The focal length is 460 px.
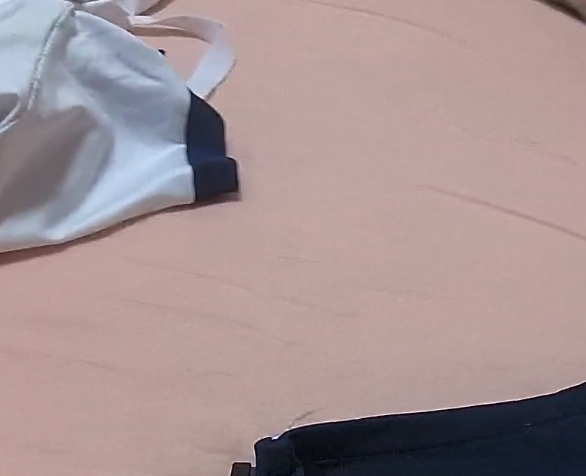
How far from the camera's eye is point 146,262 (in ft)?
0.451

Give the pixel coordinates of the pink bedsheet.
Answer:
[429,180]

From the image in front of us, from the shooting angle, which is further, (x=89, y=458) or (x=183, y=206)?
(x=183, y=206)

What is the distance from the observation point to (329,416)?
114 millimetres

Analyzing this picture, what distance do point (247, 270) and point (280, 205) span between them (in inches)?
1.20

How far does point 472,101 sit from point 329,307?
165mm

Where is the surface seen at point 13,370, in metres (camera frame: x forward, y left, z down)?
(0.109, 0.078, 0.033)

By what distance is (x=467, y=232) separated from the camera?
6.51 inches

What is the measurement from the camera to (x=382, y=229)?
0.159 meters

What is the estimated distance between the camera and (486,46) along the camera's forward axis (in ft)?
0.977

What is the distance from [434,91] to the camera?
0.233 metres

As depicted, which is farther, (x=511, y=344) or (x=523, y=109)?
(x=523, y=109)

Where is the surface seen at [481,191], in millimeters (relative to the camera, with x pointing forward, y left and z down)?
(183, -78, -23)

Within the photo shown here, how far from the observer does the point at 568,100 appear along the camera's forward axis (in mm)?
273

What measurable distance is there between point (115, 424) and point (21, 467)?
2.9 centimetres

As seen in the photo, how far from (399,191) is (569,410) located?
10.0 cm

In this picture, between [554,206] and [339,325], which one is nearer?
[339,325]

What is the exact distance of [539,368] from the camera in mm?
132
